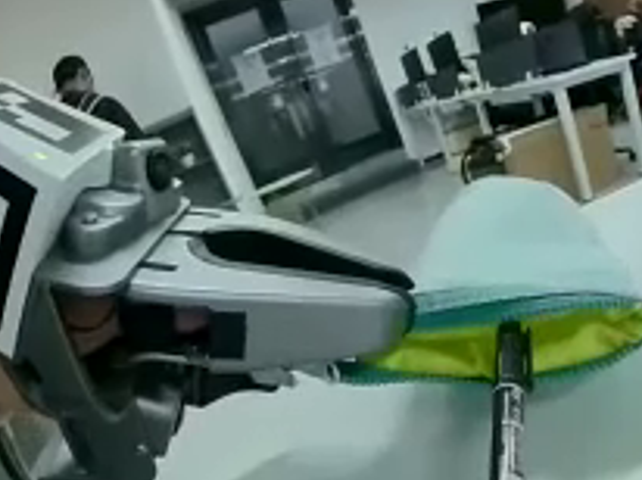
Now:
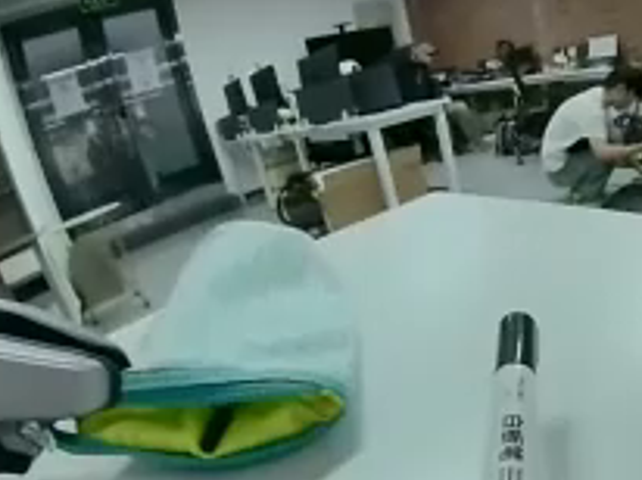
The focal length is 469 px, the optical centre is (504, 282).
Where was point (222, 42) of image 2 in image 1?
[396, 13]
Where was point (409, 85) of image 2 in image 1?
[593, 43]
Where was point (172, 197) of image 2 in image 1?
[358, 163]
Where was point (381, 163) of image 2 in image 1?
[568, 123]
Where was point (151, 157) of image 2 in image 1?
[335, 126]
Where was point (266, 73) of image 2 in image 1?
[443, 40]
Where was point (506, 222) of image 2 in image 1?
out of view
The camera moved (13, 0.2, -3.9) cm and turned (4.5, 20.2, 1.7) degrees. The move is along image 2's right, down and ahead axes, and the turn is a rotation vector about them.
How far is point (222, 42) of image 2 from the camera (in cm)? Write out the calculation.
Same point in image 1: (396, 13)
Lens distortion: too large to triangulate
Depth ≈ 442.1 cm
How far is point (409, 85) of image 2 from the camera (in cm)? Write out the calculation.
Same point in image 1: (593, 43)
Lens distortion: too large to triangulate
Depth ≈ 287.5 cm
